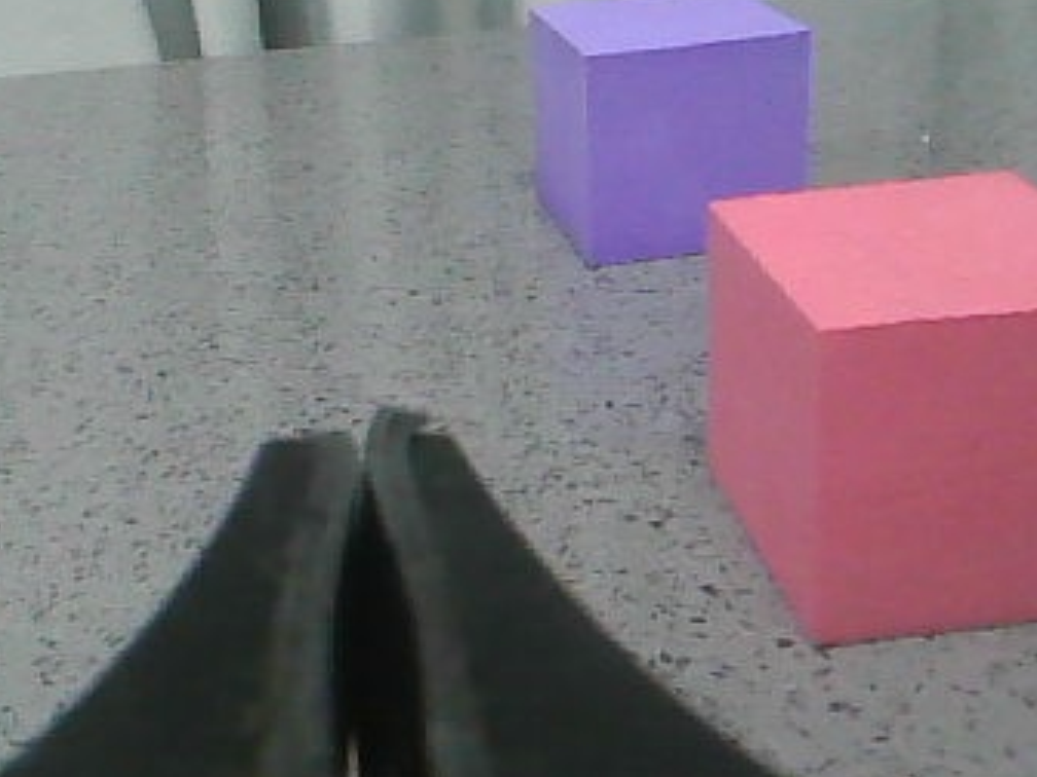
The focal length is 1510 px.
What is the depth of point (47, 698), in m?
0.257
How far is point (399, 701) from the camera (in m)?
0.091
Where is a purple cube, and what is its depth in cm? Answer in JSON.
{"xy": [671, 90], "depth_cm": 39.5}
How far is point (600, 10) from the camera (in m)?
0.435
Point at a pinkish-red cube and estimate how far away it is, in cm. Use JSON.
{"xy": [952, 368], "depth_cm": 23.8}
